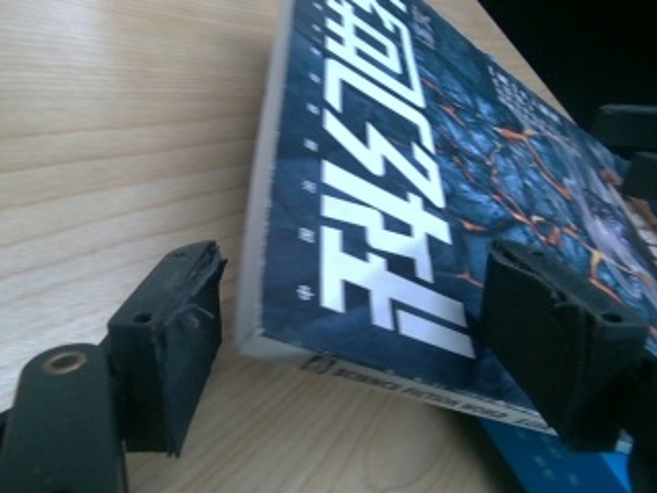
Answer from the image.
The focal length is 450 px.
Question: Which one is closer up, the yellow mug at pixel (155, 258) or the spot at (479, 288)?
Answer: I can't answer that: there isn't a yellow mug in the photo.

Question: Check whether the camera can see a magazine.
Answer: yes

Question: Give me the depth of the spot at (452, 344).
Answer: about 95 millimeters

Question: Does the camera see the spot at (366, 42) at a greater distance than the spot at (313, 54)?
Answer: yes

